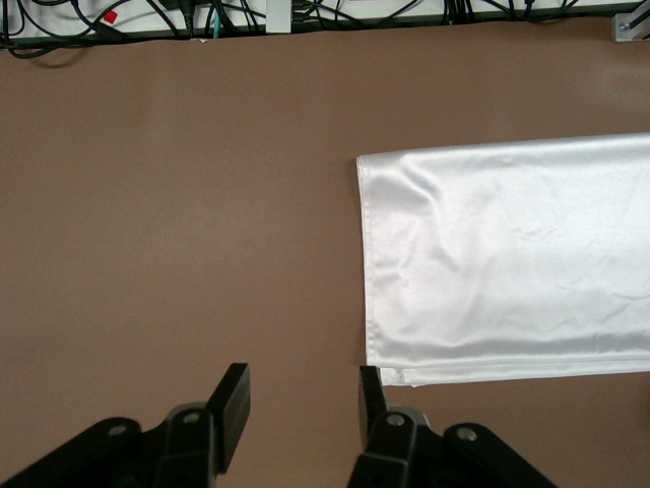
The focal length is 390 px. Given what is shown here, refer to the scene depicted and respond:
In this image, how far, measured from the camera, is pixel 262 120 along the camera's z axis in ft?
1.987

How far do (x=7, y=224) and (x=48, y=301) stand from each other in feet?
0.453

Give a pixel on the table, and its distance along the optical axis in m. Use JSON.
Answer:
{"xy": [303, 391], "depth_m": 0.602}

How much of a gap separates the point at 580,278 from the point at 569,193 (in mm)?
128

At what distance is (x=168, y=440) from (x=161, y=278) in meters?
0.548

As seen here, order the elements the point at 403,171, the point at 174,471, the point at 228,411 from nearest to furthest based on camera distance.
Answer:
1. the point at 174,471
2. the point at 228,411
3. the point at 403,171

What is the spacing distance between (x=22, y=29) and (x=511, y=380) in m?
0.928

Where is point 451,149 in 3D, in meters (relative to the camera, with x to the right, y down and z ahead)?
(0.184, -0.147, 0.585)

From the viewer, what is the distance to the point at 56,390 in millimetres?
612

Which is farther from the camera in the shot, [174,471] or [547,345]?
[547,345]

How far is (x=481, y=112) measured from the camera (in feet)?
1.953

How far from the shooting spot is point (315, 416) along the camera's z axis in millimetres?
602

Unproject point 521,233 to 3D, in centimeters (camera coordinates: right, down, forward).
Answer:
(29.1, -2.3, 58.9)

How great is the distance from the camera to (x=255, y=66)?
0.607 m

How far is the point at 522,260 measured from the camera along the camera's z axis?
0.589m

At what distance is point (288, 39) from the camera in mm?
605

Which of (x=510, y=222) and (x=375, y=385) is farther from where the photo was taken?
(x=510, y=222)

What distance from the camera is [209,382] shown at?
1.988ft
